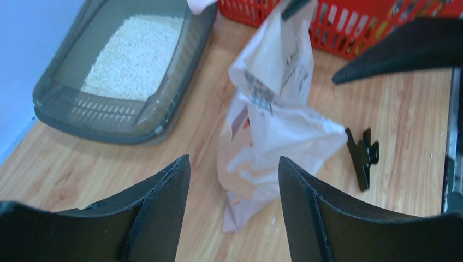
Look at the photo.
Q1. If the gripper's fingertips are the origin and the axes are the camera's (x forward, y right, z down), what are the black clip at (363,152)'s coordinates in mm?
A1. (186, 185, 10)

